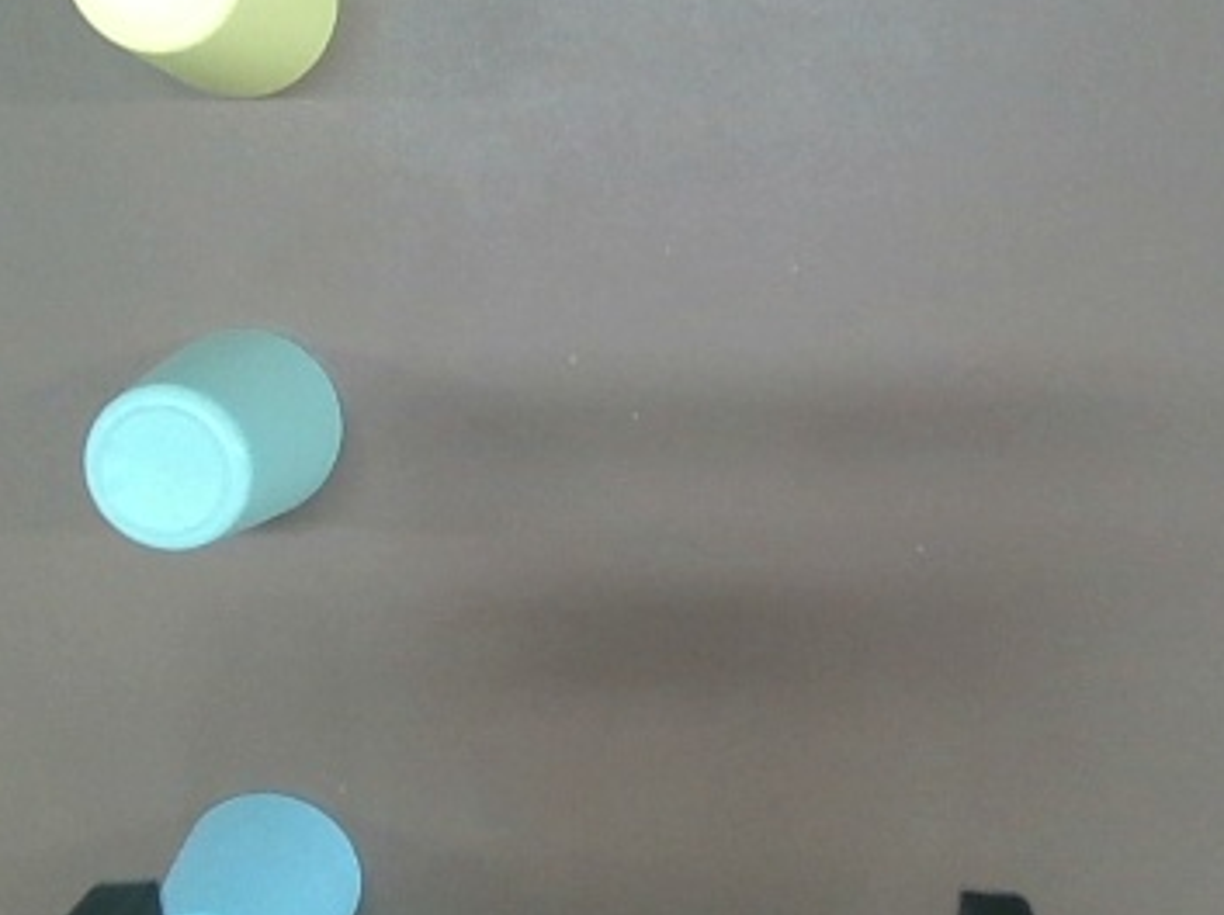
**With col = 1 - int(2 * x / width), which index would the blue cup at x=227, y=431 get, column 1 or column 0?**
Column 1

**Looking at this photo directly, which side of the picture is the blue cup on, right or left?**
Left

